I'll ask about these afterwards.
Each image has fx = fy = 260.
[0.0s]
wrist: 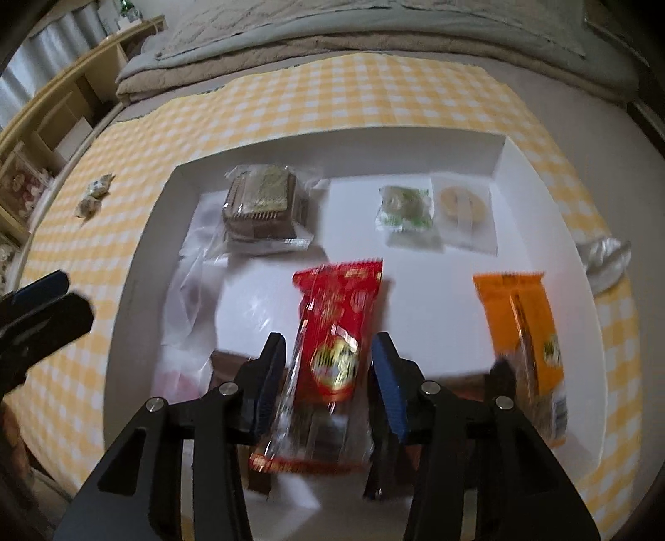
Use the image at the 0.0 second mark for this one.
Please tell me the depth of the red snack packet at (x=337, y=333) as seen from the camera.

0.131 m

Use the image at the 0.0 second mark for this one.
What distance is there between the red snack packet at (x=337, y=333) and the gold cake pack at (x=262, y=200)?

0.105 m

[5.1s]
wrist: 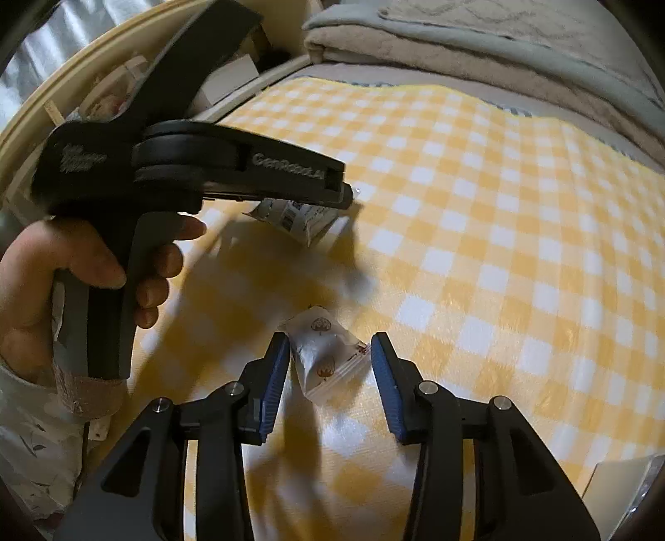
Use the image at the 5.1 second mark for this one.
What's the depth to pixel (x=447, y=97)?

0.241 m

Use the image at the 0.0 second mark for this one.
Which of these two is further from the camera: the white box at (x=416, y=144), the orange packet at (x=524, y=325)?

the white box

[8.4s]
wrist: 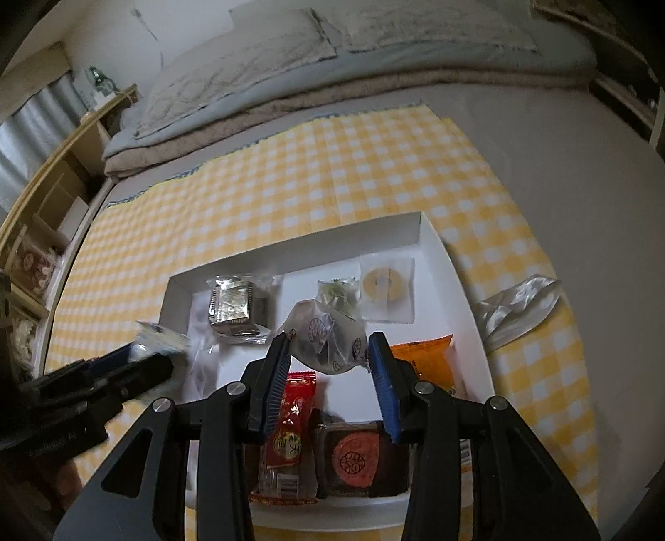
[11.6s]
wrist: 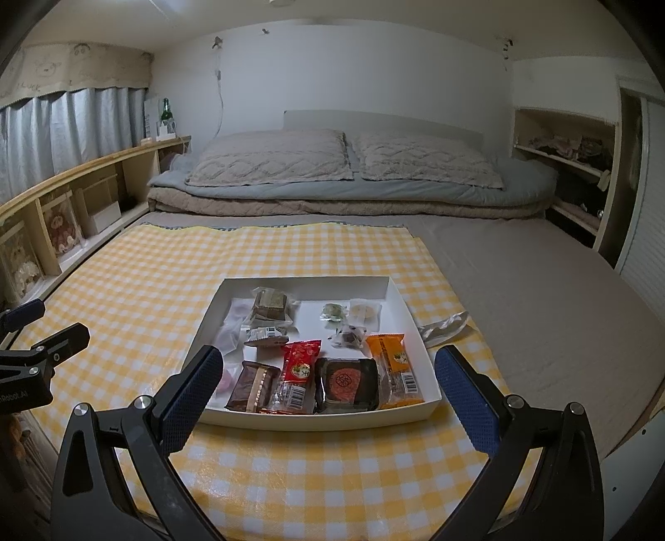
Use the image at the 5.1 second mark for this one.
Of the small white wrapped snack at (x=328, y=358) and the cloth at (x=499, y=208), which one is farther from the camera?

the cloth

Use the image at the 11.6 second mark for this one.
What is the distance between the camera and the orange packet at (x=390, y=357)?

0.324 m

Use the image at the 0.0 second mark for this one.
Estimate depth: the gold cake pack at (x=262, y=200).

0.171 m

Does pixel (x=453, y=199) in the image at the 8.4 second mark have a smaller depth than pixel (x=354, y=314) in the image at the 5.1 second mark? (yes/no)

no

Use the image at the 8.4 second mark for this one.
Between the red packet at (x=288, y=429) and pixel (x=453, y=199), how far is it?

0.321 m

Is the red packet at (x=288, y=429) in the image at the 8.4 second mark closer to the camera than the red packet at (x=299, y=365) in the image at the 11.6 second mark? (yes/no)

yes

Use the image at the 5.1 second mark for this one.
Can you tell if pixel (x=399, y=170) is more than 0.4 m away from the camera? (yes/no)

no

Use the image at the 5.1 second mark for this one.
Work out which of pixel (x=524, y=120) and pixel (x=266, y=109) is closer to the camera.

pixel (x=524, y=120)

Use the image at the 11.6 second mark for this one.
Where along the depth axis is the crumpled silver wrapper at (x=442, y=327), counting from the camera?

0.398 m

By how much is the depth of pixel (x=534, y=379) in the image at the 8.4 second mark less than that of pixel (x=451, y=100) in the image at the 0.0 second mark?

0.108 m

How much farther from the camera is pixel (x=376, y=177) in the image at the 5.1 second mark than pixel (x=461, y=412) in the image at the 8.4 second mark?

0.131 m

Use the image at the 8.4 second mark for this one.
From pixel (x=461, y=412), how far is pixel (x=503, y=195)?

0.327 m

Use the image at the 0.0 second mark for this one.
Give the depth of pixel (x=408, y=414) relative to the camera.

0.067 m

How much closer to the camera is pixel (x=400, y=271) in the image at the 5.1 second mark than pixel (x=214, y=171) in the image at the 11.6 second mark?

0.806 m

